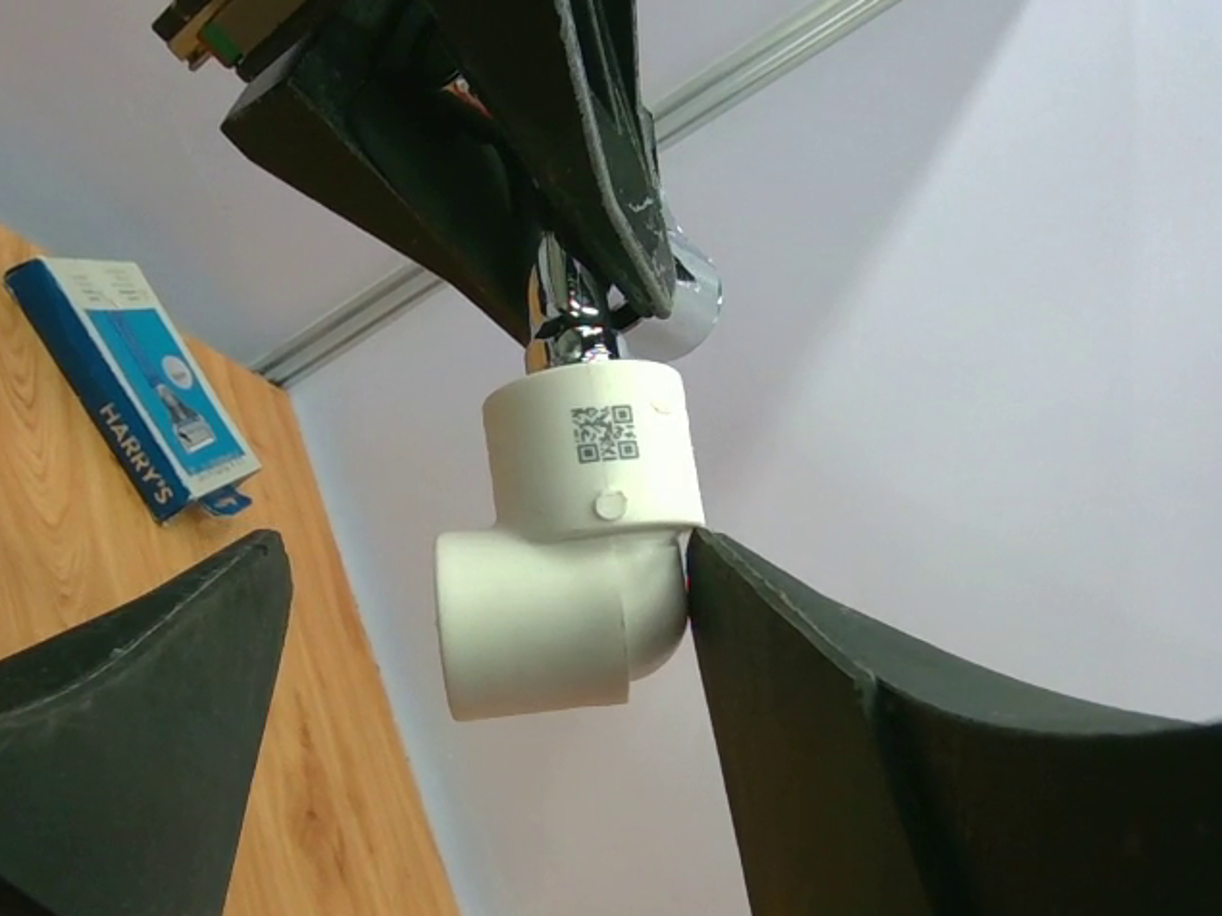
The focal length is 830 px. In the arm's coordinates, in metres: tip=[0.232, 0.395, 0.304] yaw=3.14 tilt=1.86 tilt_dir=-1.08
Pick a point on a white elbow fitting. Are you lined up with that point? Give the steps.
White elbow fitting: at (557, 582)
Spot straight below the gripper: (457, 556)
Offset right in the picture ~ 0.007 m
Offset up in the picture ~ -0.014 m
Picture right, in the arm's axes = (cos(yaw), sin(yaw)) = (cos(3.14), sin(3.14)) = (-1.000, 0.002)
Picture up, in the arm's axes = (-sin(yaw), cos(yaw)) = (-0.002, -1.000)
Move = offset right * picture right + offset up * picture up = 0.007 * (-1.000, 0.002) + (-0.014) * (-0.002, -1.000) = (-0.007, 0.014) m
Target = tip + move = (0.232, 0.395) + (-0.007, 0.014) = (0.225, 0.409) m
Length of the move = sqrt((-0.007)**2 + 0.014**2) = 0.016 m
Lined up (within 0.02 m)? 0.016 < 0.02, so yes
